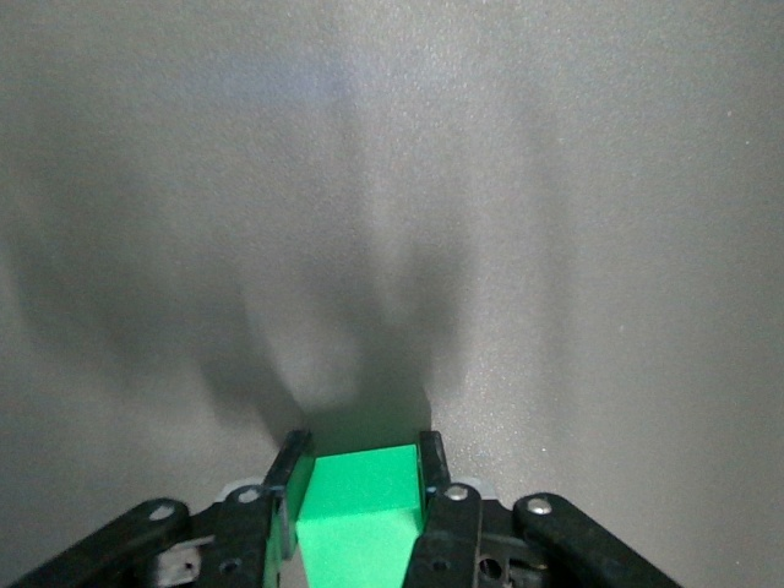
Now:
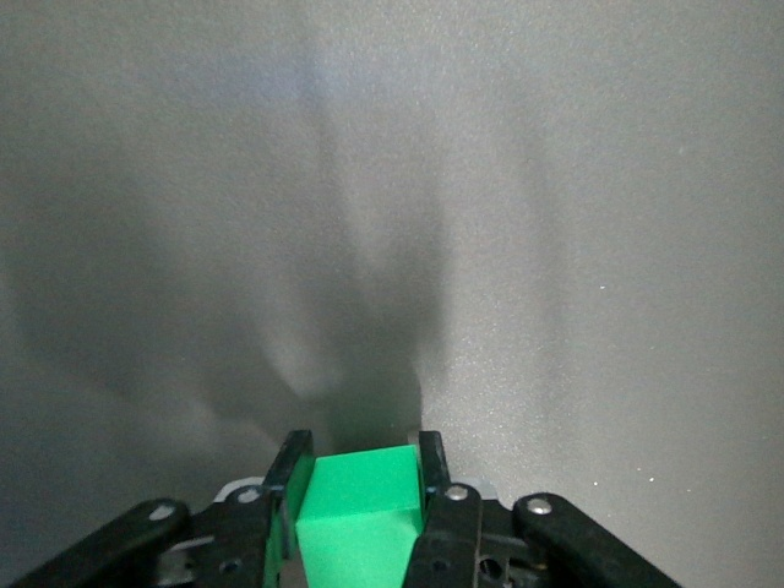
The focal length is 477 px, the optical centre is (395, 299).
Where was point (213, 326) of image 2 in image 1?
[165, 477]
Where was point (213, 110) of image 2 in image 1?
[168, 286]
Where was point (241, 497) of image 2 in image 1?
on the gripper
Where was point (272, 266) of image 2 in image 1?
[223, 425]
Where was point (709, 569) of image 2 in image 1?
out of view
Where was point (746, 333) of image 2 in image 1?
[684, 492]
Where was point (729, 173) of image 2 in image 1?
[668, 349]
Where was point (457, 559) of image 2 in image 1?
on the gripper
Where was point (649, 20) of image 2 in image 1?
[592, 212]
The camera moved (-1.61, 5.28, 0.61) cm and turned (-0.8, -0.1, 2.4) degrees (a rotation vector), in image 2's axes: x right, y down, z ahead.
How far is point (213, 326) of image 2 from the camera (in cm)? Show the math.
Match in image 1: (165, 477)
Lens distortion: small
With the camera's turn undone = (165, 477) rotated by (0.8, 0.1, -2.4) degrees = (175, 479)
Disparity in y = 479 - 326 = 153 px
Pixels from centre = 479 - 299 = 180 px
Depth = (focal length * move down - pixels from centre * move ahead) / disparity = (477 * 5.28 - 180 * 0.61) / 153 = (2518.56 - 109.8) / 153 = 2408.76 / 153 = 15.7 cm
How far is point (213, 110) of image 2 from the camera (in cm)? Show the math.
Match in image 1: (168, 286)
Lens distortion: small
With the camera's turn undone = (168, 286) rotated by (0.8, 0.1, -2.4) degrees = (168, 289)
Disparity in y = 289 - 110 = 179 px
Pixels from centre = 289 - 299 = -10 px
Depth = (focal length * move down - pixels from centre * move ahead) / disparity = (477 * 5.28 - (-10) * 0.61) / 179 = (2518.56 - (-6.1)) / 179 = 2524.66 / 179 = 14.1 cm
